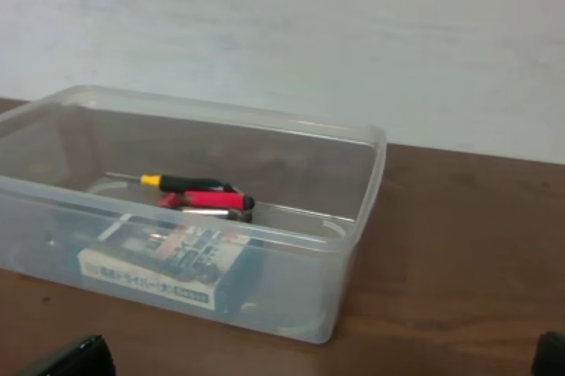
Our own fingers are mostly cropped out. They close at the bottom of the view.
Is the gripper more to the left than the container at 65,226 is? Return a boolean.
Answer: False
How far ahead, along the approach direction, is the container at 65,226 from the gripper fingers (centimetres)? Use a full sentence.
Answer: In the pointing direction, the distance still to close between the jaws and the container at 65,226 is 19.4 cm.
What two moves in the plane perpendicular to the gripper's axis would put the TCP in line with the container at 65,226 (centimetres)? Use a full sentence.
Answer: The alignment correction needed for the container at 65,226 in the gripper frame is 16.9 cm to the left and 6.6 cm down.
